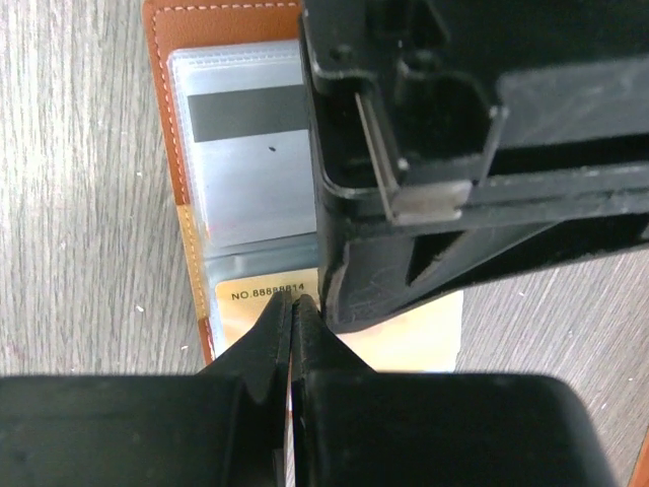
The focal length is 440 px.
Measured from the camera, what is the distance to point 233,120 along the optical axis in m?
0.109

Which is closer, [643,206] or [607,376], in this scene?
[643,206]

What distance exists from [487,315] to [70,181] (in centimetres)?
17.5

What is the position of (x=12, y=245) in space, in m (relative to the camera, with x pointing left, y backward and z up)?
(0.095, -0.127, 0.000)

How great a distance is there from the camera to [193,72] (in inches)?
4.10

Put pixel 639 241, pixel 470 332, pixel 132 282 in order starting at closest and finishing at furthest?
pixel 639 241, pixel 132 282, pixel 470 332

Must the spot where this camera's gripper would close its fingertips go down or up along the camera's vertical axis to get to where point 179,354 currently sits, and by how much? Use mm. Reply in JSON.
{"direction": "down", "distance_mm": 22}

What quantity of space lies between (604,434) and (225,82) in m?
0.310

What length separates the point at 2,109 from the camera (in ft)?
0.365

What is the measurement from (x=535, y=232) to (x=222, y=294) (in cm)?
8.3

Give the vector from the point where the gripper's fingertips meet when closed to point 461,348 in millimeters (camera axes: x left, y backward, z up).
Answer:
(-75, -58, -29)

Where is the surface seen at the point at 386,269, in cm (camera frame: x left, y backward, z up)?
(-1.4, -10.4, -0.6)

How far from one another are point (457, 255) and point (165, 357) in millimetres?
116

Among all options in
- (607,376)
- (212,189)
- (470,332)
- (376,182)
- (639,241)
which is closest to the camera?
(376,182)

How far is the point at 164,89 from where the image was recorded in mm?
116

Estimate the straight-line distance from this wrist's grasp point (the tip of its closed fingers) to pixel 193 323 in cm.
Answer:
3.9

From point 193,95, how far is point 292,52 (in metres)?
0.027

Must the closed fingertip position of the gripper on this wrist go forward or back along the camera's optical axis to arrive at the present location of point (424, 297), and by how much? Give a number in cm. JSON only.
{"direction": "back", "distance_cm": 3.2}

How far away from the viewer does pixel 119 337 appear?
0.495 feet

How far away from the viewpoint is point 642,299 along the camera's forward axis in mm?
231

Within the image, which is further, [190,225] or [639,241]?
[190,225]

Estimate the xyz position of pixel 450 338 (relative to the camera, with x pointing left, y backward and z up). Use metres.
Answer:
(-0.044, -0.157, -0.034)

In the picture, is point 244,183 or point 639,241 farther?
point 244,183

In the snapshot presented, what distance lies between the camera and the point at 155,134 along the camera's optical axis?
0.126 meters

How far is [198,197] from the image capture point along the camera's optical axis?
115 millimetres

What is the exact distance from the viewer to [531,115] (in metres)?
0.050
